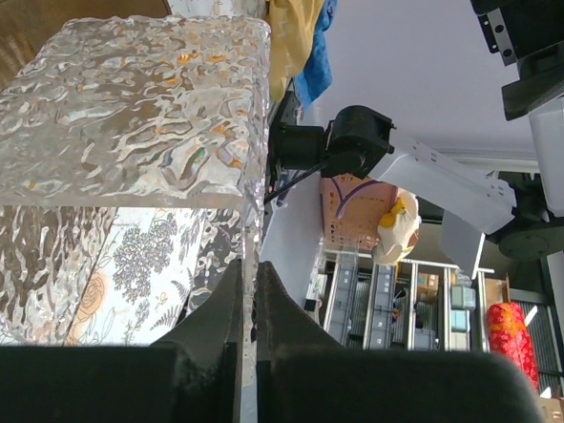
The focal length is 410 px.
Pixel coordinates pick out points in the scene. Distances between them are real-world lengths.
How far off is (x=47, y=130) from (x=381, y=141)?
449mm

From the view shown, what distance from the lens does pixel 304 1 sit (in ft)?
1.67

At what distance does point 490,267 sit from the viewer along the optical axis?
4682mm

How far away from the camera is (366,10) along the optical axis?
0.73 meters

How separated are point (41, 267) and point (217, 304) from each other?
0.329 ft

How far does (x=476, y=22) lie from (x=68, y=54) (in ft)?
2.43

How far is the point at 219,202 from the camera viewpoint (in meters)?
0.10

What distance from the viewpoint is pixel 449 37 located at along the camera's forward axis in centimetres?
73.8

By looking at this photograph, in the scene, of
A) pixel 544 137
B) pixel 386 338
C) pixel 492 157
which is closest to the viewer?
pixel 544 137

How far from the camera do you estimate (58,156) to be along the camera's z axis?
10.3 cm

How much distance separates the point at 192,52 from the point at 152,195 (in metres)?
0.08

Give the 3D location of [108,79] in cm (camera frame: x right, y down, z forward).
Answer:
(-5.8, -4.4, 13.3)

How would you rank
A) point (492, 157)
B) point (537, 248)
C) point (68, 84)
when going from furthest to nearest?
point (492, 157), point (537, 248), point (68, 84)

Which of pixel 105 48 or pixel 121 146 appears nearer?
pixel 121 146

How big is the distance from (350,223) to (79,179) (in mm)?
944

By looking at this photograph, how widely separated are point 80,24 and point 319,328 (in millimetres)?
161

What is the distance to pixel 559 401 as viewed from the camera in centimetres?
344.6

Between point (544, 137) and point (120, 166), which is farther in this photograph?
point (544, 137)

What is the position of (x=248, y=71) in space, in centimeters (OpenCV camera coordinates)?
(-1.2, -4.8, 14.1)

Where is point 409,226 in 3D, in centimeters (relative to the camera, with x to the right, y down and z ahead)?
(27.5, 3.3, 90.6)

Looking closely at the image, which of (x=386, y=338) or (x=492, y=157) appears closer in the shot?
(x=492, y=157)

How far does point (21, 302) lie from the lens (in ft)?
0.48

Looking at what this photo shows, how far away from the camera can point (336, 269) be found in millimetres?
4769
